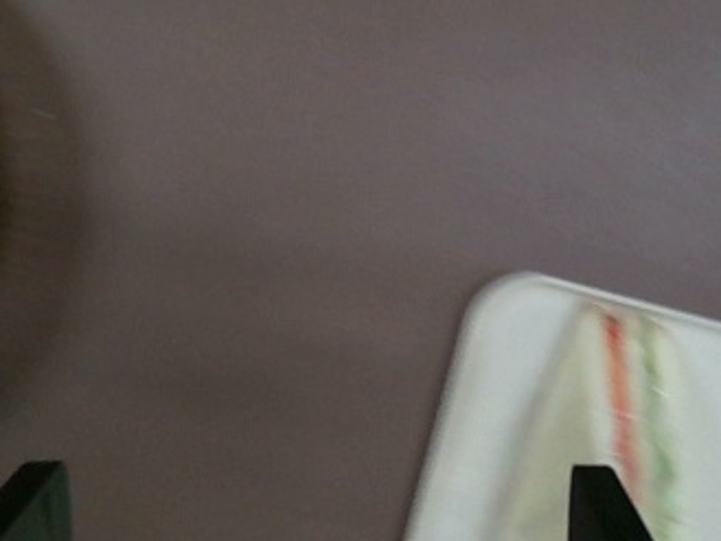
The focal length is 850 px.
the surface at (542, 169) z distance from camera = 437 mm
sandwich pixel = (619, 410)
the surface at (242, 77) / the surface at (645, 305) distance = 242 mm
